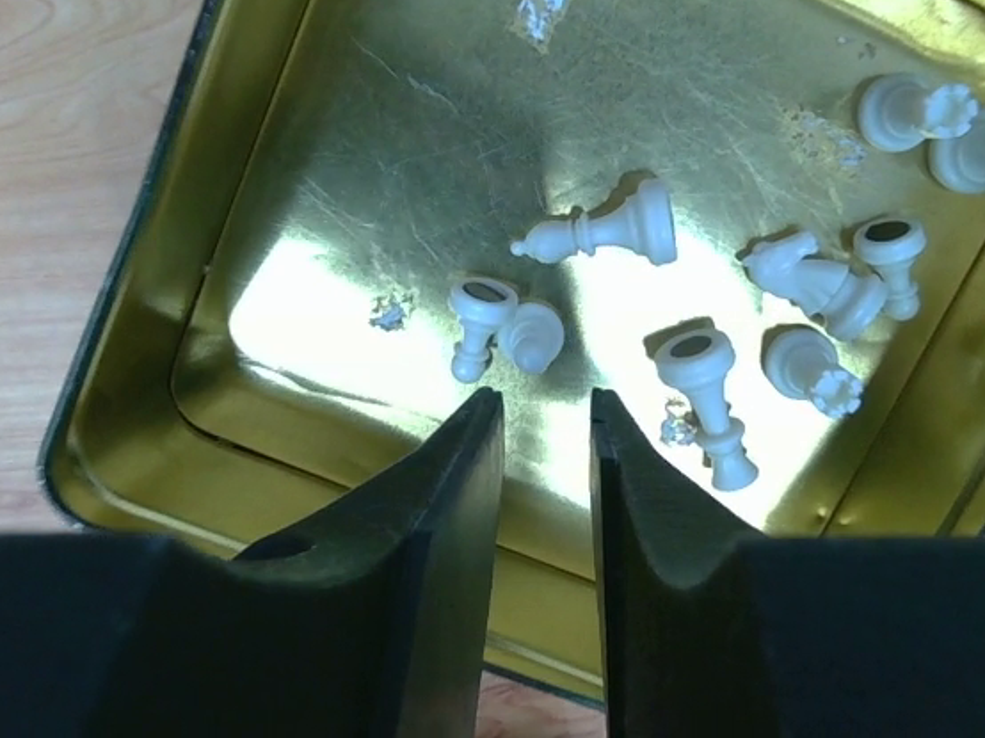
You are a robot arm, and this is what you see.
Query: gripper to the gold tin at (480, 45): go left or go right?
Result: left
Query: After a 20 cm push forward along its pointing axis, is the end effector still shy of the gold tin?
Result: Nope
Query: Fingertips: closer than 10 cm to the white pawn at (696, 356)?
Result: Yep
